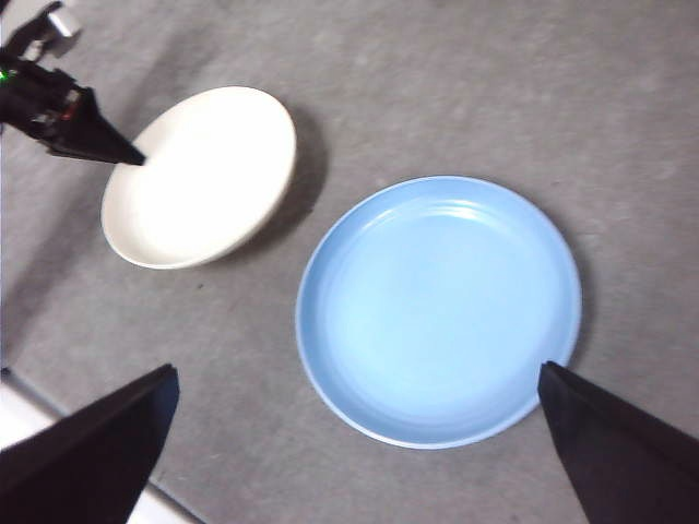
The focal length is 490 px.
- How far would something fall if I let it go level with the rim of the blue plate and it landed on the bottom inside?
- About 0.020 m
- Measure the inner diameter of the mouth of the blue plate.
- About 0.191 m
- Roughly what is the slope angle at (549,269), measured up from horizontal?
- About 36 degrees
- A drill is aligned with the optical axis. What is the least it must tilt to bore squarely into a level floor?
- About 30 degrees
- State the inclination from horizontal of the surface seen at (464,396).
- About 14 degrees
